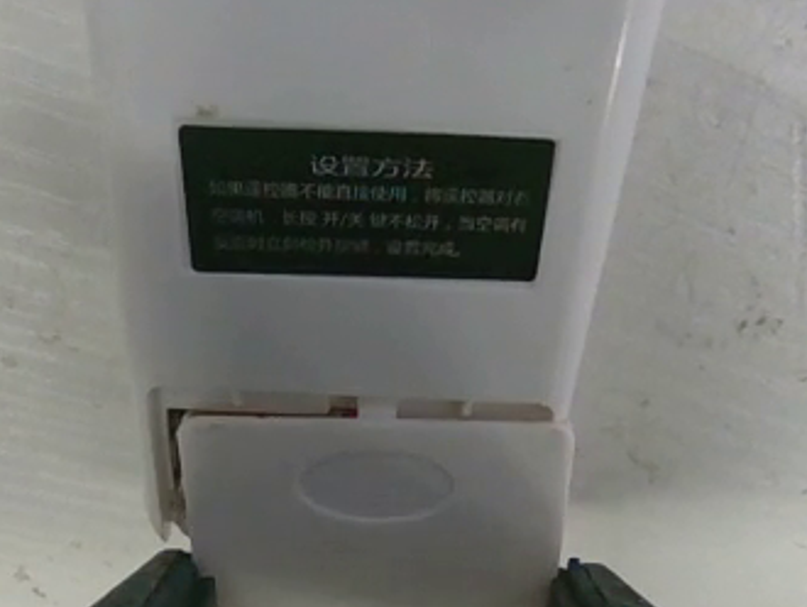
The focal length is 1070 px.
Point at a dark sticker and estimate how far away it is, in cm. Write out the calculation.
Location: (311, 204)
Endpoints: (187, 197), (543, 211)
Size in pixels = √((543 − 187)² + (211 − 197)²) = 356 px
Real size ≈ 3.7 cm
Depth = focal length × real size / size in pixels = 1070 × 3.7 / 356 = 11.1 cm
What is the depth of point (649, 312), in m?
0.140
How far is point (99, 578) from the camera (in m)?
0.175
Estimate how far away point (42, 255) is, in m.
0.133
